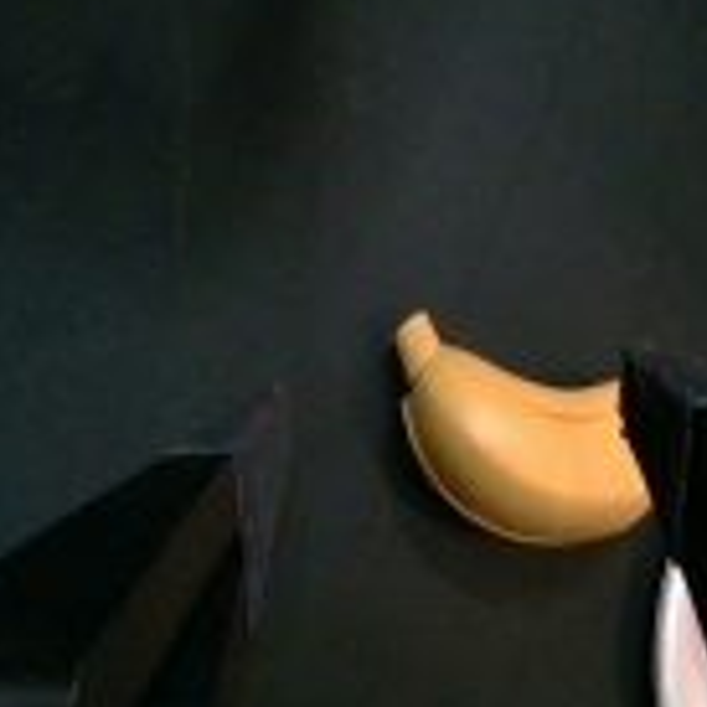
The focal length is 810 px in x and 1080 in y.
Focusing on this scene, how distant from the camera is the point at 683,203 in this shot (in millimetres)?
258

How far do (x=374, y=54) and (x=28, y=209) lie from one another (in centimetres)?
9.7

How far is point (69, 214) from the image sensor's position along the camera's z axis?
8.18 inches

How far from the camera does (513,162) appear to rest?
0.24 metres

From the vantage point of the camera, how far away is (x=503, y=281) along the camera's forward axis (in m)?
0.24

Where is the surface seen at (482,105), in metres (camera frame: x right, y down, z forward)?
(0.039, -0.056, 0.239)

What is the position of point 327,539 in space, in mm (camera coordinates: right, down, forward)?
(-6, 36, 218)

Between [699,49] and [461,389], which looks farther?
[699,49]

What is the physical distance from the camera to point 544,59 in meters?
0.25

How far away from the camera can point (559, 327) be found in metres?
0.24

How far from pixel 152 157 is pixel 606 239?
137 mm

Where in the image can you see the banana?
(528, 446)

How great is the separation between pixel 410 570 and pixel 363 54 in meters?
0.11

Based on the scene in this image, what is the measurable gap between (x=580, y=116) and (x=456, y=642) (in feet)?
0.41

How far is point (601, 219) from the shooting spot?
0.25m

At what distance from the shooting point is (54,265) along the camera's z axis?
0.677 ft

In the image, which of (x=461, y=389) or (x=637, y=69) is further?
(x=637, y=69)
